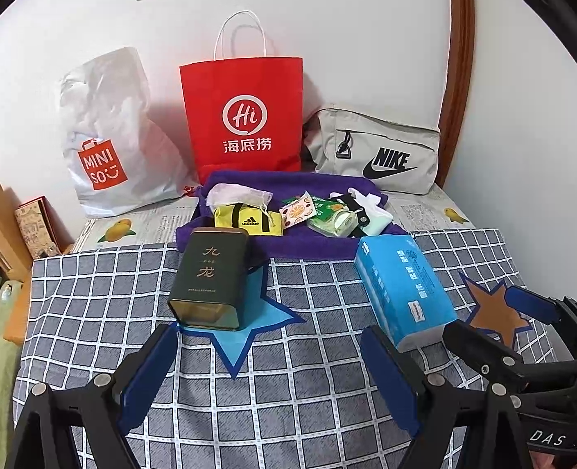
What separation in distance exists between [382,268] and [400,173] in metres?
0.324

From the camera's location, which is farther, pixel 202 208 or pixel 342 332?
pixel 202 208

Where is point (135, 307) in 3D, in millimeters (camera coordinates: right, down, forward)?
(-210, 96, 290)

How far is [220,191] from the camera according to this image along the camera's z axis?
16.90 inches

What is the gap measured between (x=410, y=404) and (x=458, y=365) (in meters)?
0.271

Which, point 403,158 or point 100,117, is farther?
point 403,158

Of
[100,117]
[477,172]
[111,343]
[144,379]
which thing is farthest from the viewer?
[477,172]

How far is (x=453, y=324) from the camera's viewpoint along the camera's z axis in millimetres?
112

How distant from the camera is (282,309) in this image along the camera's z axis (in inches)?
12.13

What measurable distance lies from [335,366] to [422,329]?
107mm

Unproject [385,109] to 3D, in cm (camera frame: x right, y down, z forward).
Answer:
(27.5, -35.4, 60.9)

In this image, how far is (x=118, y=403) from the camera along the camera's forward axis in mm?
52

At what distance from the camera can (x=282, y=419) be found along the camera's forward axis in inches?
8.03

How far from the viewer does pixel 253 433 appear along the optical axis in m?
0.189

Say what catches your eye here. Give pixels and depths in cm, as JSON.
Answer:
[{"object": "checked cloth", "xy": [273, 404], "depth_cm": 21.5}, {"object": "purple towel", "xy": [307, 247], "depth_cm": 36.4}]

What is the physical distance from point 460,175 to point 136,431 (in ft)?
3.140

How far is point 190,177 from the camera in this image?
0.525 metres

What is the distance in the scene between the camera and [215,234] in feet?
1.049
